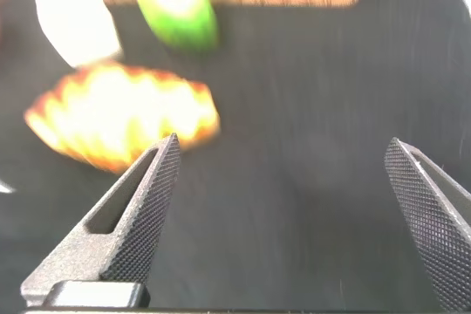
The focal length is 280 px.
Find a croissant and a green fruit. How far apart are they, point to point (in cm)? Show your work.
Croissant: pixel (119, 111), depth ≈ 22.7 cm
Green fruit: pixel (180, 21), depth ≈ 27.8 cm
Offset in the image plane ≈ 10.3 cm
Depth offset = 27.8 − 22.7 = 5.1 cm
Straight-line distance = √(offset in the image plane² + depth offset²) = √(10.3² + 5.1²) = 11.5 cm
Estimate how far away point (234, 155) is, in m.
0.26
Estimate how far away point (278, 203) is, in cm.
23.8
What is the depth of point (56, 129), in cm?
23.5
